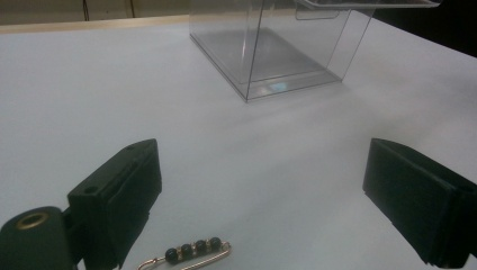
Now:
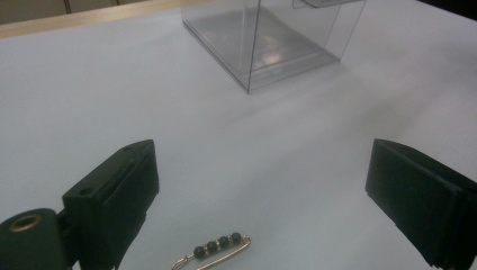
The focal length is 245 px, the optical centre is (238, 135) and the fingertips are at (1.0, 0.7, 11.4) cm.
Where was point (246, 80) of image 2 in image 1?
[245, 90]
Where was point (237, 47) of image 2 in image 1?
[239, 59]
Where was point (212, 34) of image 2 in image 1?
[217, 47]
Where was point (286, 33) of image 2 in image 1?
[289, 51]
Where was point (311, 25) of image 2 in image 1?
[314, 46]
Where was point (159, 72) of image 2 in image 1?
[159, 76]
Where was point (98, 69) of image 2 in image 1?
[100, 68]
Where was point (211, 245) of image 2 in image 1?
[186, 248]
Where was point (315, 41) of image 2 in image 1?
[318, 61]
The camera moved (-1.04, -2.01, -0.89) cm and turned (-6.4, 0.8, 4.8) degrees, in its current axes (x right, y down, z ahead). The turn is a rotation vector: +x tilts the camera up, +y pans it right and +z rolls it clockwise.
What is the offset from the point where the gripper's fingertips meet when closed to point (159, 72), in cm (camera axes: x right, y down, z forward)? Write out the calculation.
Same point in image 1: (159, 76)
Lens distortion: small
Corrected for the turn = (159, 76) rotated by (6.4, -0.8, -4.8) degrees = (147, 53)
Parallax in y = 53 - 72 = -19 px
Pixels from centre = 53 - 135 = -82 px
Depth = (focal length * move down - pixels from centre * move ahead) / parallax = (245 * (-2.01) - (-82) * (-0.89)) / (-19) = (-492.45 - 72.98) / (-19) = -565.43 / (-19) = 29.8 cm
Right of the camera = (x - centre x) * depth / focal length = (159 - 238) * 29.8 / 245 = -9.6 cm
Down from the camera = (y - centre y) * depth / focal length = (72 - 135) * 29.8 / 245 = -7.7 cm
From the fingertips = (right, down, depth) - fingertips = (-9.6, -7.7, 29.8) - (1.0, 0.7, 11.4) = (-10.6, -8.4, 18.4) cm
Would closing now pinch that exact spot? no
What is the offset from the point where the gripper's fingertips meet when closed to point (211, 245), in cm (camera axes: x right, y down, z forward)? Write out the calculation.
Same point in image 1: (186, 248)
Lens distortion: small
Corrected for the turn = (186, 248) rotated by (6.4, -0.8, -4.8) degrees = (193, 220)
Parallax in y = 220 - 245 = -25 px
Pixels from centre = 220 - 135 = 85 px
Depth = (focal length * move down - pixels from centre * move ahead) / parallax = (245 * (-2.01) - 85 * (-0.89)) / (-25) = (-492.45 - (-75.65)) / (-25) = -416.8 / (-25) = 16.7 cm
Right of the camera = (x - centre x) * depth / focal length = (211 - 238) * 16.7 / 245 = -1.8 cm
Down from the camera = (y - centre y) * depth / focal length = (245 - 135) * 16.7 / 245 = 7.5 cm
From the fingertips = (right, down, depth) - fingertips = (-1.8, 7.5, 16.7) - (1.0, 0.7, 11.4) = (-2.8, 6.8, 5.3) cm
Would closing now pinch that exact spot? no
